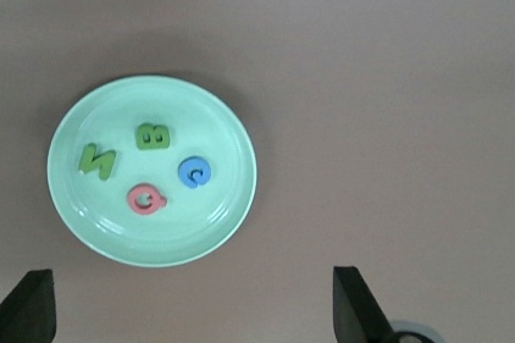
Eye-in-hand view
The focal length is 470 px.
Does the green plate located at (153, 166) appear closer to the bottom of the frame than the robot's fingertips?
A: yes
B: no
B
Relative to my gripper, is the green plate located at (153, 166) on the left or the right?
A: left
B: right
A
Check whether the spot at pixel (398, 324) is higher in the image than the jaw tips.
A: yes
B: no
B
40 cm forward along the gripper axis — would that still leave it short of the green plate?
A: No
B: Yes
A
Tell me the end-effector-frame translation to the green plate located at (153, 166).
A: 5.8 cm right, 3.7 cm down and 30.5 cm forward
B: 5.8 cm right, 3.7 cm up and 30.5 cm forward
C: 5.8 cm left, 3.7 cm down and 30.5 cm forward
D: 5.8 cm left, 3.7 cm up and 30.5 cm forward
C
